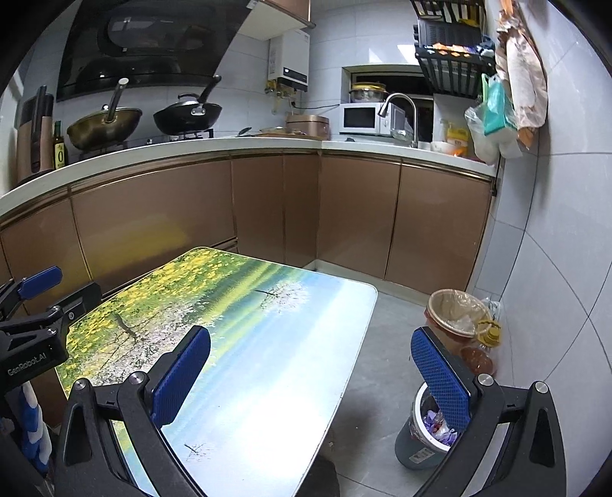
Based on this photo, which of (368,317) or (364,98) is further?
(364,98)

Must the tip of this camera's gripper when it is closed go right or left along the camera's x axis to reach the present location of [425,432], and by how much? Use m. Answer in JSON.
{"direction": "right", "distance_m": 0.245}

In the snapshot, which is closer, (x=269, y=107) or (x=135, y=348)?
(x=135, y=348)

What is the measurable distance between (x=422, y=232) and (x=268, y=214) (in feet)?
2.384

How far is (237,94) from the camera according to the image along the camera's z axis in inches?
47.41

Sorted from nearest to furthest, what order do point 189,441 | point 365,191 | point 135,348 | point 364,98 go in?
point 189,441 < point 135,348 < point 365,191 < point 364,98

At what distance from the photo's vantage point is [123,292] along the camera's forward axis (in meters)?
0.470

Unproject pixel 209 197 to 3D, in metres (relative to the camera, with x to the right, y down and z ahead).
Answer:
(-0.349, -0.218, 0.734)

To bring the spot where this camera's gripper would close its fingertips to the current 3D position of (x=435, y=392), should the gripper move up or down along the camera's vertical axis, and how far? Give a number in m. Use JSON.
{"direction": "down", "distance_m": 0.018}

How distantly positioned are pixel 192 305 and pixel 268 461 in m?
0.355

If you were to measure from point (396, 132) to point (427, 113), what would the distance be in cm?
37.3

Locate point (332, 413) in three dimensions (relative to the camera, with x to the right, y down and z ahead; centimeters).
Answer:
(2.9, 20.0, 26.2)

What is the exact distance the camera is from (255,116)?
1.390m

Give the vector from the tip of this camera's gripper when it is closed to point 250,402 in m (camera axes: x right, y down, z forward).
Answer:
(-0.084, 0.156, 0.143)

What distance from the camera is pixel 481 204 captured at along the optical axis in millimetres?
829

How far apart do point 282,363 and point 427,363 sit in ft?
0.958

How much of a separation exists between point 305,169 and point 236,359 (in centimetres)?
101.0

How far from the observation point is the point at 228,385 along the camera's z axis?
29.4 centimetres

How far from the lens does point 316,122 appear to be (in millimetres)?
1467

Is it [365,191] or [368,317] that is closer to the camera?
[368,317]

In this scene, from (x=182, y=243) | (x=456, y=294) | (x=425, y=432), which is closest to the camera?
(x=425, y=432)

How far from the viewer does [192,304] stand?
0.459 metres

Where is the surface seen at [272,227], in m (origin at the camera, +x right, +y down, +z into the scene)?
(-0.177, -0.154, 1.065)

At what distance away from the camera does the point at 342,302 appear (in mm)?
481

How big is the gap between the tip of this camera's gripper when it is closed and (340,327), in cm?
30.5

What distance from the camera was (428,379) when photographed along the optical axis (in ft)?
0.279

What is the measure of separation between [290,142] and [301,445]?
3.472ft
